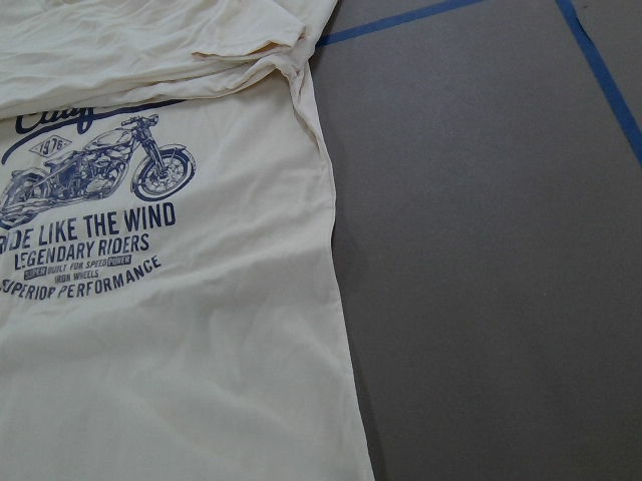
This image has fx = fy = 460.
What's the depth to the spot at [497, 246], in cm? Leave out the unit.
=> 28.6
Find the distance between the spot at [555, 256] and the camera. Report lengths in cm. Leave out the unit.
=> 27.7
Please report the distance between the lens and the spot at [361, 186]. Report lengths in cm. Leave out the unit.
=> 32.0
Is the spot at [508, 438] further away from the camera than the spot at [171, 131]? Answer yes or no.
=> no
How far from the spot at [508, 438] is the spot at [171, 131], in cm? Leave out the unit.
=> 31.8
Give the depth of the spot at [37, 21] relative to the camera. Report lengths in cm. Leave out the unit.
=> 46.3
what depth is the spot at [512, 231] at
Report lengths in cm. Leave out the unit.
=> 28.7
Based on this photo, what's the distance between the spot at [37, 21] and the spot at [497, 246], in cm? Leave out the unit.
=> 48.5
